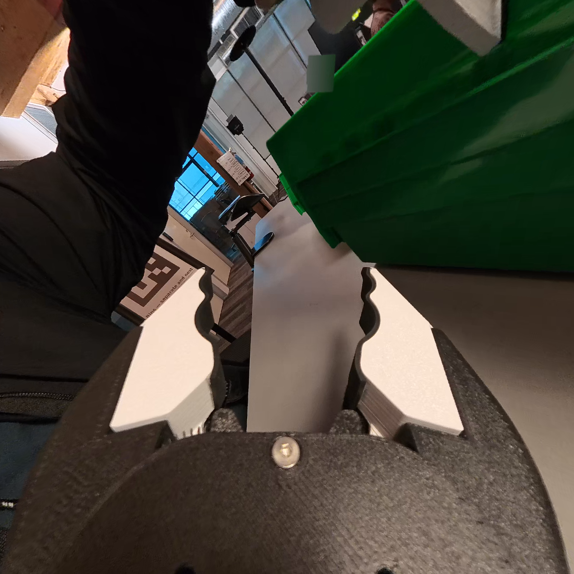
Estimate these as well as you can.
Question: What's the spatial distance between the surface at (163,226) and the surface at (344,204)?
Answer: 12.4 inches.

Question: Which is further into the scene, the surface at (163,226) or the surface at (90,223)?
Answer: The surface at (163,226).

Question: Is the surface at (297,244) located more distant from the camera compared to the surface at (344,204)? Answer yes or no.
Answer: Yes.

